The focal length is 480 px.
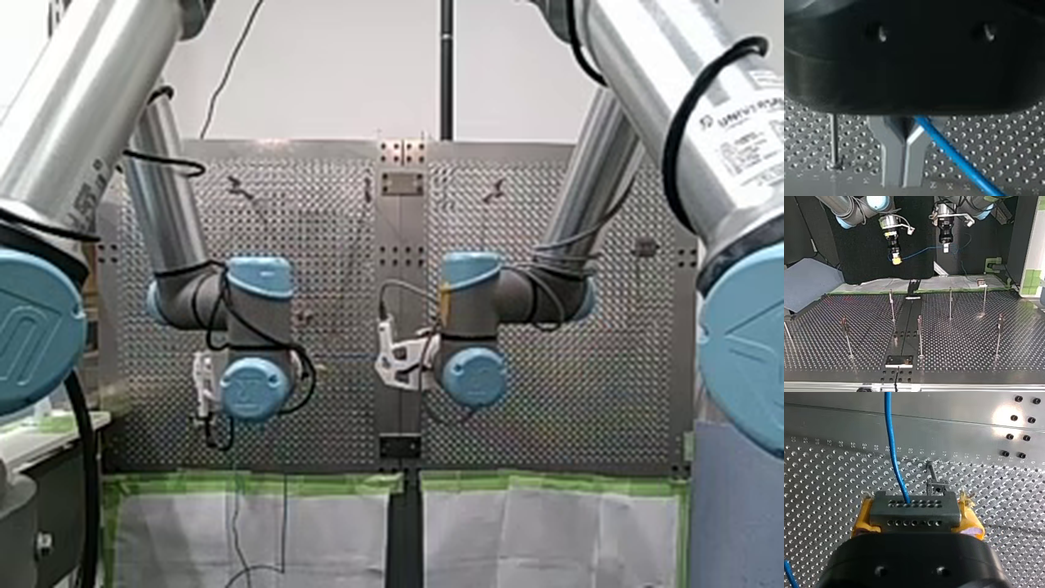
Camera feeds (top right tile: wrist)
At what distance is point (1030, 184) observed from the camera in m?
0.590

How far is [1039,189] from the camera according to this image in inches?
23.06

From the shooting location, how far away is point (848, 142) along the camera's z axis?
0.609 m

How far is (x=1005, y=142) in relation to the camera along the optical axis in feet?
2.090

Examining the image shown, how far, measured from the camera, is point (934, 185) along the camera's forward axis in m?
0.573

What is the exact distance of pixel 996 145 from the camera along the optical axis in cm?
63.1

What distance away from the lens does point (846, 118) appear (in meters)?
0.642

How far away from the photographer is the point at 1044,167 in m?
0.611

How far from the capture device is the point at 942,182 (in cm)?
57.7
